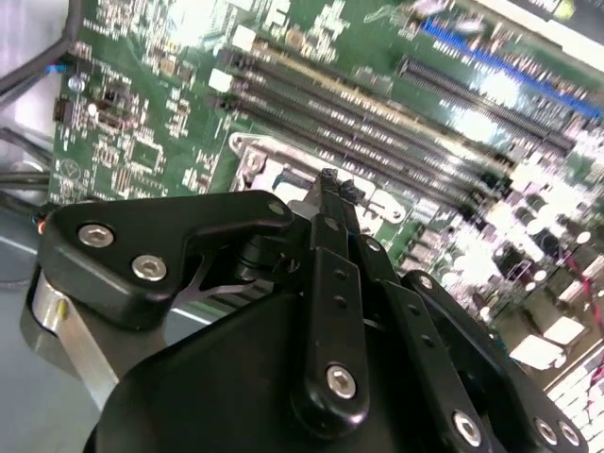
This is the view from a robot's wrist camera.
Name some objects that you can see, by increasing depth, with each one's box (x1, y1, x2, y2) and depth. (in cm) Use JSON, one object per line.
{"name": "black cable", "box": [0, 0, 83, 96], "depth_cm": 16.9}
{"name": "green motherboard", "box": [50, 0, 604, 274], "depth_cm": 17.9}
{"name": "red wire", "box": [565, 254, 604, 424], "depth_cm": 19.3}
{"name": "black cable", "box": [0, 126, 52, 167], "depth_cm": 22.8}
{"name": "black cable", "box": [0, 172, 50, 184], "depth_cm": 22.9}
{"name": "black cable", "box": [0, 181, 48, 192], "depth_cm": 23.2}

